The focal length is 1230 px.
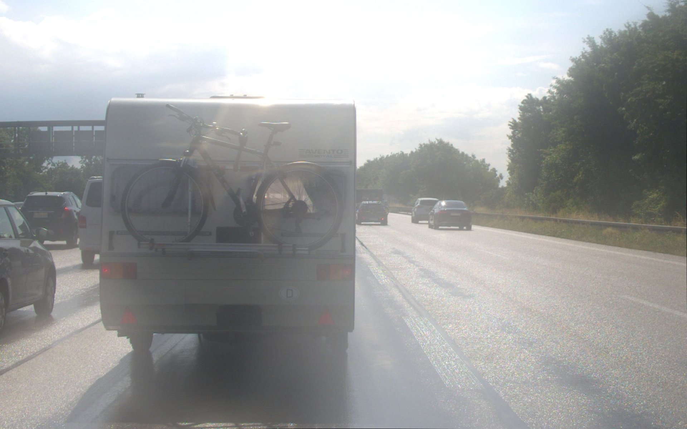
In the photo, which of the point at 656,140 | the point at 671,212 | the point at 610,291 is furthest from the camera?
the point at 656,140

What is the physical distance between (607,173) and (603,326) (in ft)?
162

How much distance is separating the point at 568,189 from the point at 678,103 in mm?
27383

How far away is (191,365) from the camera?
10.1 m

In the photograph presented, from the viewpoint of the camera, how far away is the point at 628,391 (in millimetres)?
9881

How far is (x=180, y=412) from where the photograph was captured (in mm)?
8719

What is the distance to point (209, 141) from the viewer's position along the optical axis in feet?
32.1

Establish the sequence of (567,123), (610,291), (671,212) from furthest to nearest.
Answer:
(567,123) → (671,212) → (610,291)

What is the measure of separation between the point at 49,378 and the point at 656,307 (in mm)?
10053

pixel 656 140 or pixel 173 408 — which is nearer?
pixel 173 408

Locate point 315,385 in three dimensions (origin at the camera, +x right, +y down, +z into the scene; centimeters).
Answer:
(-21, 142, 1002)

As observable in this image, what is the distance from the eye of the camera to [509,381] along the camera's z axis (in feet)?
33.2

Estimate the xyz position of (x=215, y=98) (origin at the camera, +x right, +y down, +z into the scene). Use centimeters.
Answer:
(-112, -99, 1093)

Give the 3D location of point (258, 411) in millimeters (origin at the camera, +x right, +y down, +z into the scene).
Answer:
(-601, 1447, 8878)

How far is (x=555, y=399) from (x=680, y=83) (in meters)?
35.4

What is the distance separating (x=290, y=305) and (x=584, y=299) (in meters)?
9.87

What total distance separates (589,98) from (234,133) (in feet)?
175

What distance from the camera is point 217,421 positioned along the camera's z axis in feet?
27.3

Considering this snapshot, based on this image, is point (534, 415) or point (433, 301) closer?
point (534, 415)

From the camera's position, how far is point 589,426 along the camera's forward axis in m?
8.26

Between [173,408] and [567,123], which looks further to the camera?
[567,123]

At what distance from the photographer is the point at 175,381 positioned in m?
10.1

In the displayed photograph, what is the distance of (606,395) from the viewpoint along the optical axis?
947cm
